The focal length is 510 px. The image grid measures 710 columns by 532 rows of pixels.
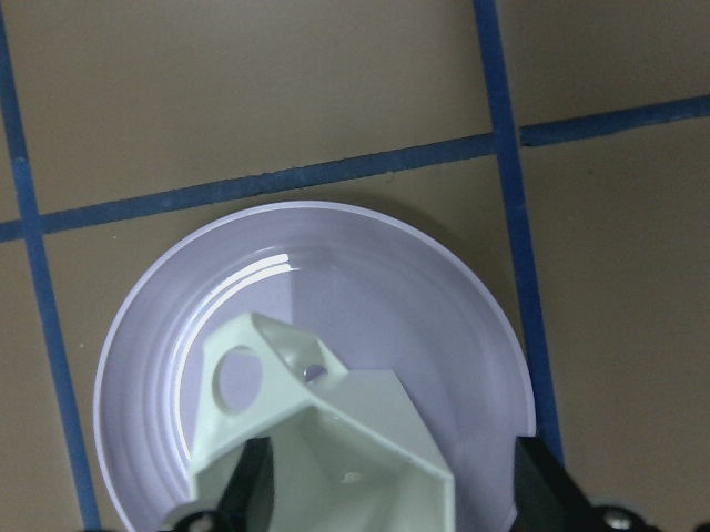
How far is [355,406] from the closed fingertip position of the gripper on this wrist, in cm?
5.1

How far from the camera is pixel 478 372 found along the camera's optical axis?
0.24m

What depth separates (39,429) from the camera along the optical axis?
10.65 inches

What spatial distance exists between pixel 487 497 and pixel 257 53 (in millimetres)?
236

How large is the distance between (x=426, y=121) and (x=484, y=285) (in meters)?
0.08

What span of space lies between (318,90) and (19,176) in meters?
0.16

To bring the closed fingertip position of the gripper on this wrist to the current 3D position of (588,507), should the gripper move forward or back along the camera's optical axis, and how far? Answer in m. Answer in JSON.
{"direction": "back", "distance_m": 0.048}

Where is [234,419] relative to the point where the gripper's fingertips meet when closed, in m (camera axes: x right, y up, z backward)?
(-0.064, -0.006, -0.055)

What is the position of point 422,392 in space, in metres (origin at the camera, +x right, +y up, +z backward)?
(0.031, -0.060, -0.247)

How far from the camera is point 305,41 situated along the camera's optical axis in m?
0.25

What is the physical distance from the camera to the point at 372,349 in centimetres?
24.9

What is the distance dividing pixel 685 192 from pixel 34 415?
13.46 inches

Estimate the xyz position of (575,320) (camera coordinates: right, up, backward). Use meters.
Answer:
(0.103, -0.025, -0.245)

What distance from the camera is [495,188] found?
0.799 ft

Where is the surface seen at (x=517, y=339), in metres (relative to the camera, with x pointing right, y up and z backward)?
(0.076, -0.034, -0.247)

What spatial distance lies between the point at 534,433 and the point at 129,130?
0.788ft

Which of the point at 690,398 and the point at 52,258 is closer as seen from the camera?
the point at 690,398

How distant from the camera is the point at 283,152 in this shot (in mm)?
251

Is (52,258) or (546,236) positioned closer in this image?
(546,236)

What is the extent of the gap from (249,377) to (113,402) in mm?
64

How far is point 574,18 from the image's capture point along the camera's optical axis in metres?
0.24

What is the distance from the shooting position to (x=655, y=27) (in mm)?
233

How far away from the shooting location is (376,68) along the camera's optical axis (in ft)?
0.80

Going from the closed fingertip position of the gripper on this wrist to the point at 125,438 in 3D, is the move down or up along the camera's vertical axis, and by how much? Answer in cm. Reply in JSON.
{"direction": "down", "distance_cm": 2.5}
